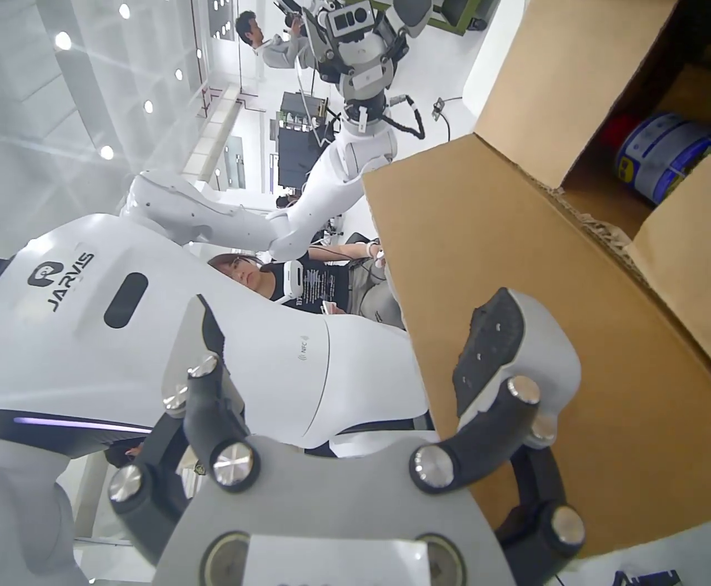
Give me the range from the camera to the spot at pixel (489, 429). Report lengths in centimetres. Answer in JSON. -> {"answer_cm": 6.1}
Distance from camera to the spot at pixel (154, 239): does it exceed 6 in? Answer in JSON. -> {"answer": true}
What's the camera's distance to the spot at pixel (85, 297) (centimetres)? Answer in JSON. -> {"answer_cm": 25.7}
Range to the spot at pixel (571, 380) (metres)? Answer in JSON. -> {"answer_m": 0.064}
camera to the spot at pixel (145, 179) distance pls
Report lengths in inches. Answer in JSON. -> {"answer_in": 16.8}
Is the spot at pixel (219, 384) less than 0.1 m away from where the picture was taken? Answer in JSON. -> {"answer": true}
